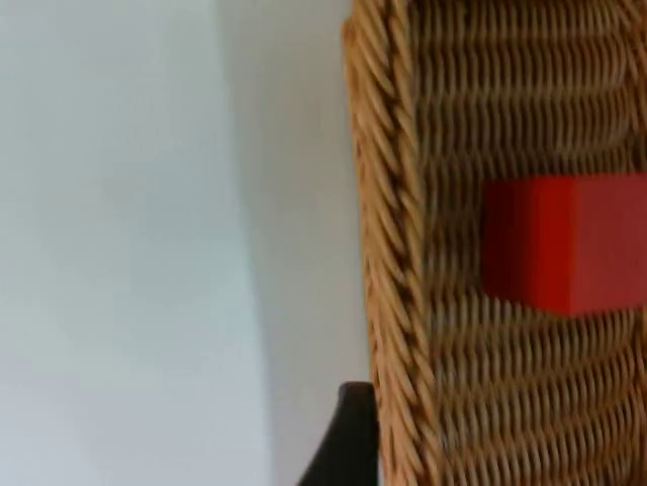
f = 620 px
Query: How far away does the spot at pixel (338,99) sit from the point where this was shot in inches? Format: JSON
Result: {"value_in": 10}
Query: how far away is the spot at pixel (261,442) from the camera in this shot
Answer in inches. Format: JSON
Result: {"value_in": 10}
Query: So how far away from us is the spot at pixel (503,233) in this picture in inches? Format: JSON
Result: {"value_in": 9}
